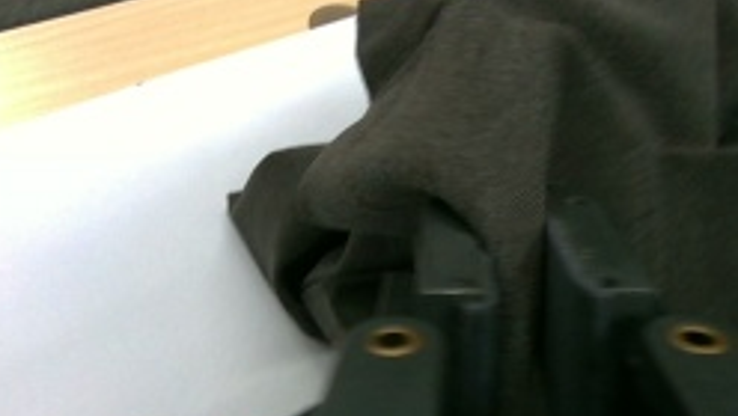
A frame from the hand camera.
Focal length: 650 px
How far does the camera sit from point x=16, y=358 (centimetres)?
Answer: 28.2 cm
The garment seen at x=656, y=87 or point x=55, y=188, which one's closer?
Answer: the garment seen at x=656, y=87
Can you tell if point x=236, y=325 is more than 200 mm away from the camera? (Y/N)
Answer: Y
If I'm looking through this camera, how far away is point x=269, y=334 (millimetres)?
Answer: 300 mm
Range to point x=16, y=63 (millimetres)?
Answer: 409 mm
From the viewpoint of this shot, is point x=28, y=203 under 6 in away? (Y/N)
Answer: N
